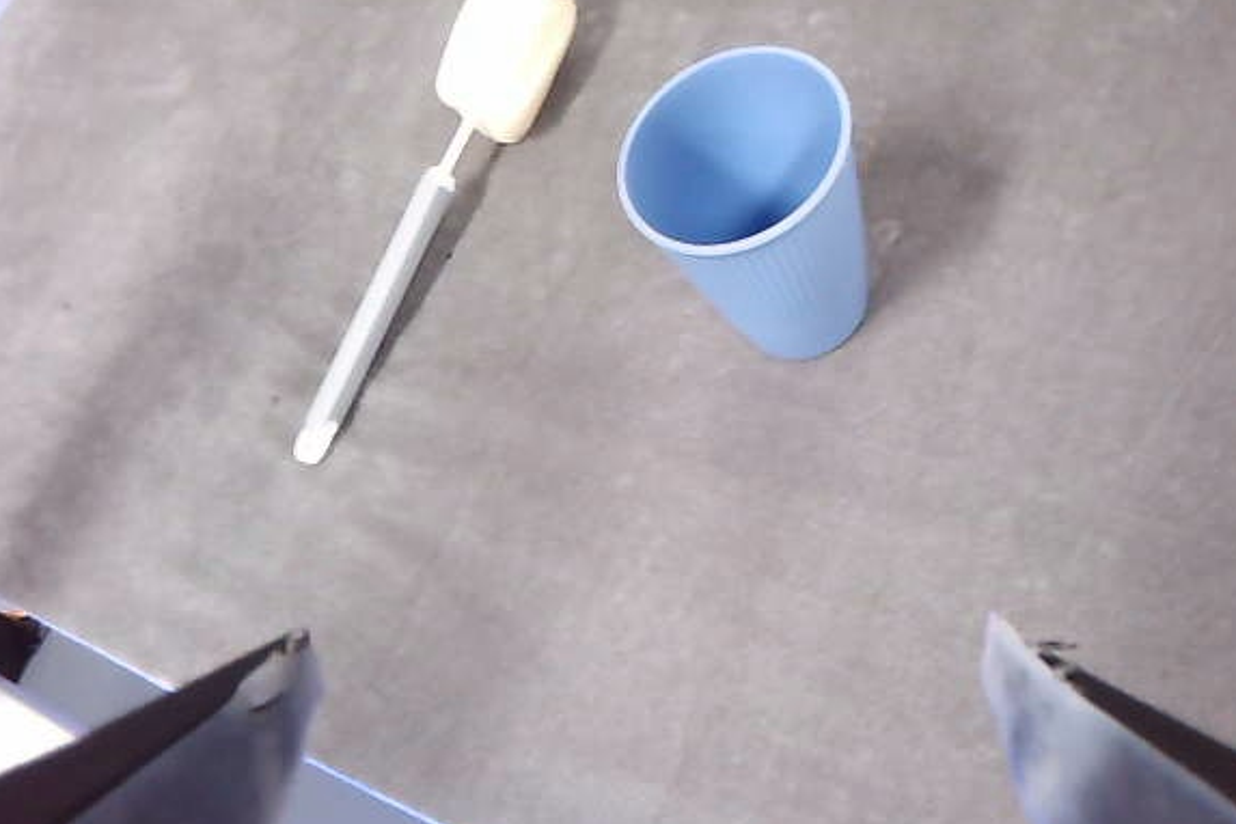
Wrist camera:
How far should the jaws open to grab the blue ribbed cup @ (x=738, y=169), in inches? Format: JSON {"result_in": 3.0}
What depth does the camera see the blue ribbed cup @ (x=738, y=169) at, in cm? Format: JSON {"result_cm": 39.0}
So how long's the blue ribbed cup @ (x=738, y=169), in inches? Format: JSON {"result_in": 4.3}
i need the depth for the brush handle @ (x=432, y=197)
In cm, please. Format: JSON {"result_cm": 50.3}
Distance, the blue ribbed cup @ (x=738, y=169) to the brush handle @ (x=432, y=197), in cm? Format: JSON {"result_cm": 18.8}
